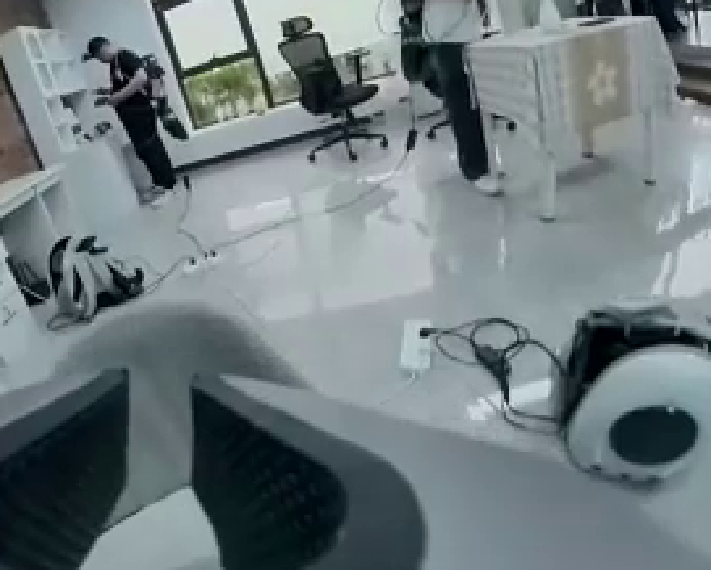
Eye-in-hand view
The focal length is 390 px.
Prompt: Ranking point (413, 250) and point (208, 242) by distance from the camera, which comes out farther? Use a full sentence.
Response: Looking at point (413, 250) and point (208, 242), the one further back is point (208, 242).

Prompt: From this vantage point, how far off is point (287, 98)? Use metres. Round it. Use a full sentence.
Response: Point (287, 98) has a depth from the camera of 3.9 metres.

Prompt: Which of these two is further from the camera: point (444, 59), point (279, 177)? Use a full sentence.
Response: Of point (444, 59) and point (279, 177), the camera is farther from point (279, 177).

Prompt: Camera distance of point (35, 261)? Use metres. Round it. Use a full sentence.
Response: From where the picture was taken, point (35, 261) is about 1.9 metres away.

